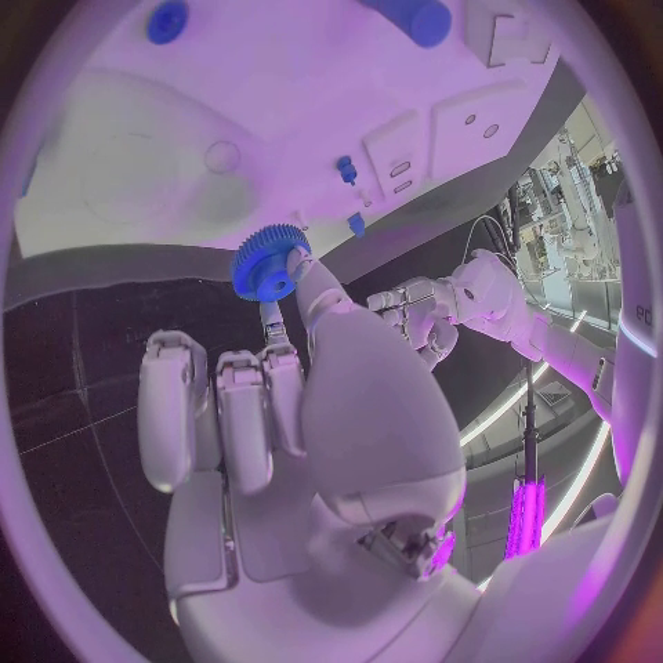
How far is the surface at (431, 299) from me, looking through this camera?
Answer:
I'd say 22.6cm.
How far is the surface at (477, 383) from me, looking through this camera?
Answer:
I'd say 97.2cm.
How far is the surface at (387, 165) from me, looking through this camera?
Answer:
I'd say 15.0cm.
